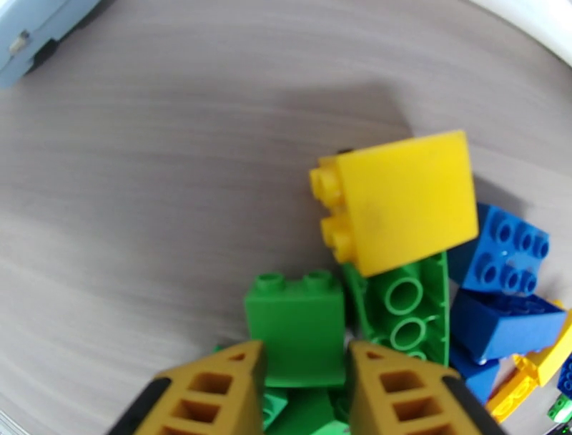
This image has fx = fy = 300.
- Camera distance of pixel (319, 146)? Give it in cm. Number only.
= 9.9
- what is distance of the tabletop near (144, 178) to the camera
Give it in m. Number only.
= 0.095
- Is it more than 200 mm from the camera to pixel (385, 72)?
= Nope
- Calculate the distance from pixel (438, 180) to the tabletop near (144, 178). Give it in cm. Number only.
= 9.4
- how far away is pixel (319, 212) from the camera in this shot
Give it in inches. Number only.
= 4.0
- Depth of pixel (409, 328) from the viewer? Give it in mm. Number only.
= 95
